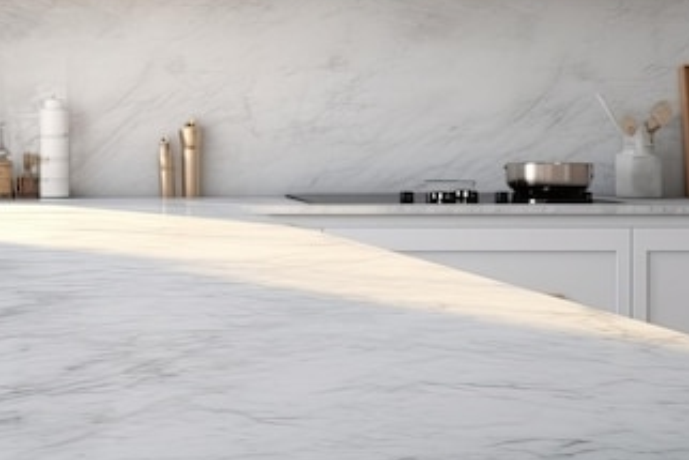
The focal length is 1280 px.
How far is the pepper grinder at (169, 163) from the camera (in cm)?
403.5
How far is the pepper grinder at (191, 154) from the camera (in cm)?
402.7
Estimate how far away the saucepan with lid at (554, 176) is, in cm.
362.3
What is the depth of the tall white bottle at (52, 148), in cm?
397.9
